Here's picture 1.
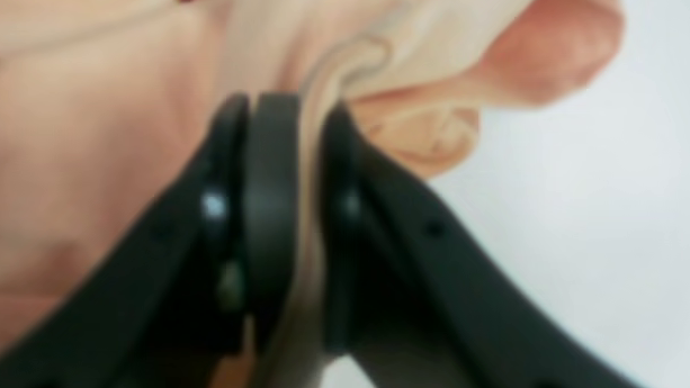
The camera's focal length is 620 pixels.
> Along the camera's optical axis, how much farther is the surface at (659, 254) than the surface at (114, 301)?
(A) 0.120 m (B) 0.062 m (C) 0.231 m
(C) 0.231 m
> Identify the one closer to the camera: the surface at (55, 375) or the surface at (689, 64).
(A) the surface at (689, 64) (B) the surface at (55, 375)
(B) the surface at (55, 375)
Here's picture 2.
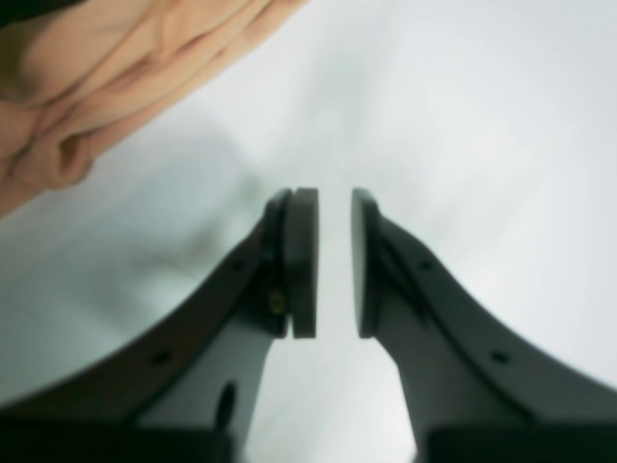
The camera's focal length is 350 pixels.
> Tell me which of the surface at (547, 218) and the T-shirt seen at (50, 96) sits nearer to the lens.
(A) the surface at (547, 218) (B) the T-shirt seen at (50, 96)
(B) the T-shirt seen at (50, 96)
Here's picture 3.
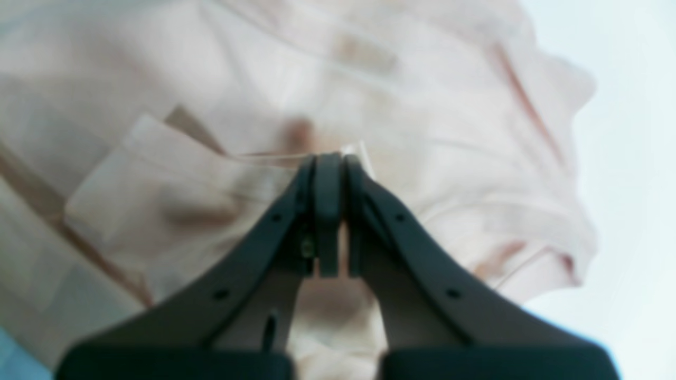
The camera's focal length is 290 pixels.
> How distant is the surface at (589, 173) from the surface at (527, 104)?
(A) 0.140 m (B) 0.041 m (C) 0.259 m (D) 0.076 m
(D) 0.076 m
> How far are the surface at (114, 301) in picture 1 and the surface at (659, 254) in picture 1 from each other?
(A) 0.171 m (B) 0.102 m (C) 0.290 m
(C) 0.290 m
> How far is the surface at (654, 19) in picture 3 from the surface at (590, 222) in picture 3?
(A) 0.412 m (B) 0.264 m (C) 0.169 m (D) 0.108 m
(C) 0.169 m
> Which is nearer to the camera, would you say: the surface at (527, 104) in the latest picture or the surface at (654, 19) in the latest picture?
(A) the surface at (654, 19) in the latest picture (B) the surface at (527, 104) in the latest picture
(B) the surface at (527, 104) in the latest picture
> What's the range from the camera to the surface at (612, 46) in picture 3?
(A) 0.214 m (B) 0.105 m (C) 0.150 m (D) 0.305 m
(A) 0.214 m
